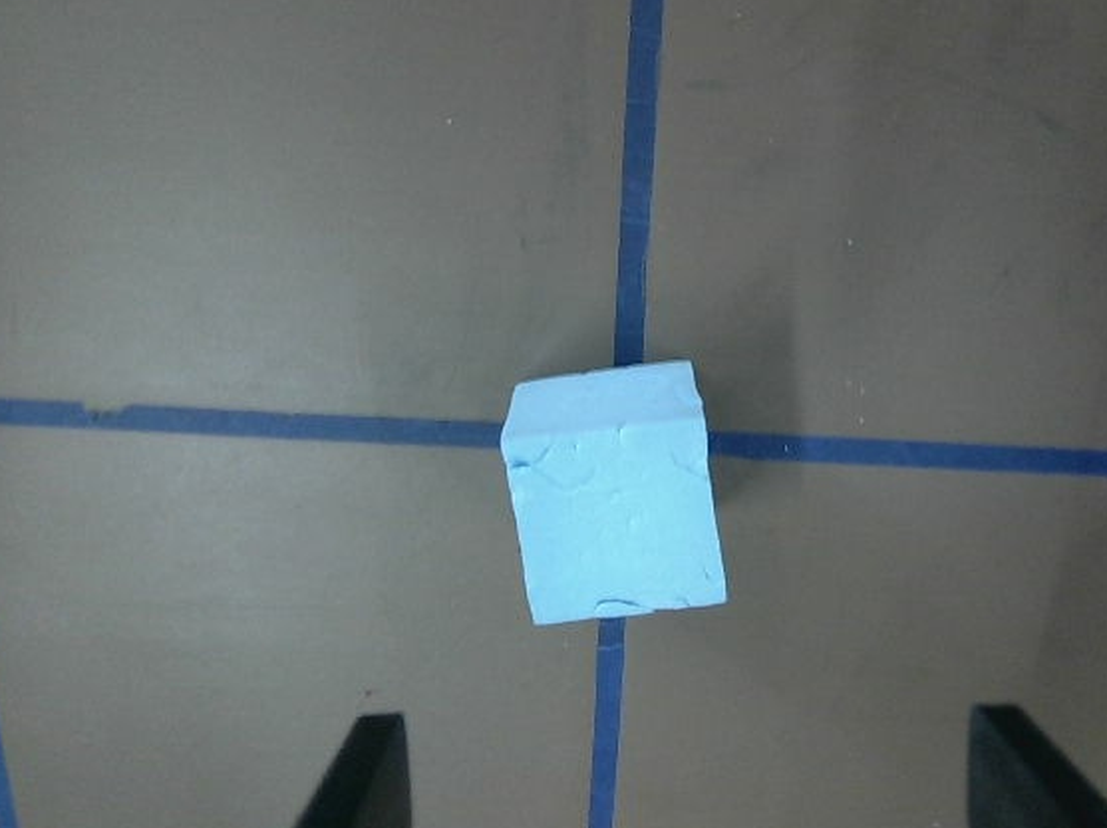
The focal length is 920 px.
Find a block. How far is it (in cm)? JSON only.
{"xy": [603, 447], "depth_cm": 26.6}
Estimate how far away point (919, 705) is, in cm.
36.3
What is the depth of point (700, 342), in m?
0.32
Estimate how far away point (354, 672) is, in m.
0.36
